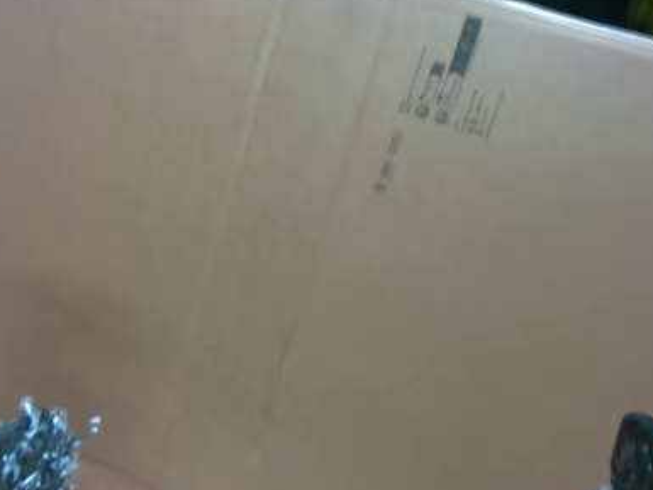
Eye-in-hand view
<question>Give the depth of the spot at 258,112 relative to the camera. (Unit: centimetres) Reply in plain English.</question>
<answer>The camera sees the spot at 258,112 at a depth of 68.9 cm.</answer>
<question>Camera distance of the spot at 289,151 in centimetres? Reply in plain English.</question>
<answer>The spot at 289,151 lies at roughly 68.6 cm from the camera.</answer>
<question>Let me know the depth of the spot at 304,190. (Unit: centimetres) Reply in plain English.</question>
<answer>The spot at 304,190 sits 68.8 cm from the camera.</answer>
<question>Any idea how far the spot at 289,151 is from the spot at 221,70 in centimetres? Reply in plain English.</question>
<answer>The direct distance between the spot at 289,151 and the spot at 221,70 works out to 13.5 cm.</answer>
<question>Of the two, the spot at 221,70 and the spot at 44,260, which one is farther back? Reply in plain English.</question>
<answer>For the spot at 221,70 versus the spot at 44,260, the deeper object is the spot at 44,260.</answer>
